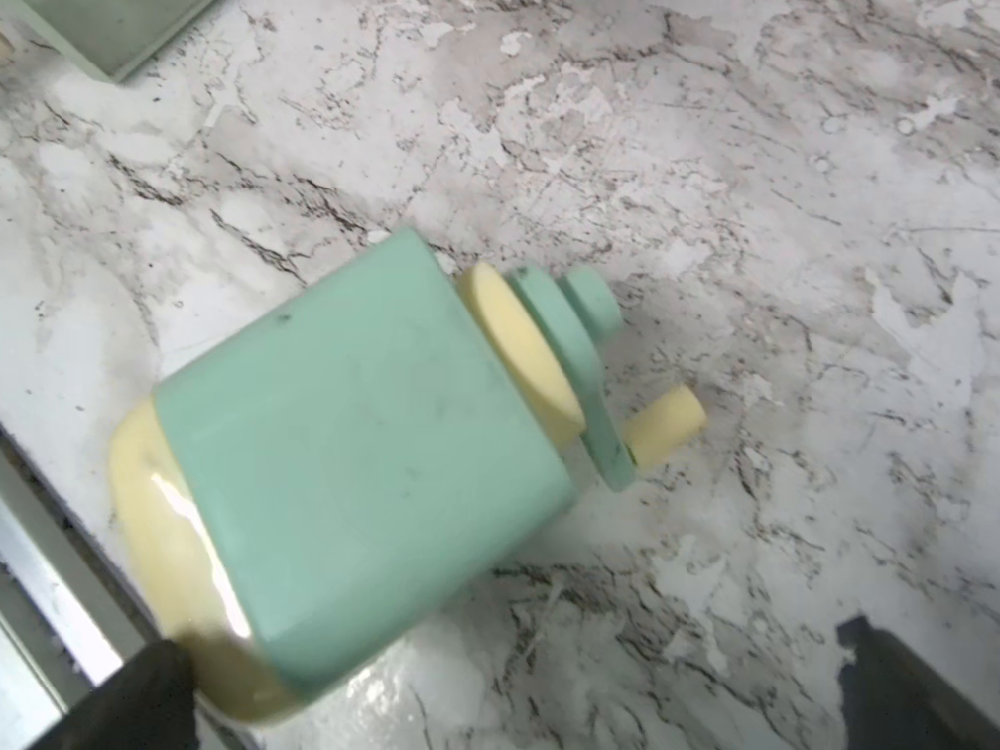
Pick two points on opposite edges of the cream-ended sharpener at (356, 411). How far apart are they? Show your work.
Real span ~ 4.9 cm
Edge pixels: (283, 304), (472, 579)
Span in pixels = sqrt((472 - 283)**2 + (579 - 304)**2) = 334 px
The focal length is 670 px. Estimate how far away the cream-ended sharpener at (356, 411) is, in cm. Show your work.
Depth = focal length * real span / span in pixels = 670 * 4.9 / 334 = 9.8 cm
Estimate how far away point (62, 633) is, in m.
0.179
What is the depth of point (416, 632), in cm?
17.0
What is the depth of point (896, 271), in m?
0.185
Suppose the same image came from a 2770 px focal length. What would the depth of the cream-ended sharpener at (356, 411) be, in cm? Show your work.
Depth = focal length * real span / span in pixels = 2770 * 4.9 / 334 = 40.6 cm
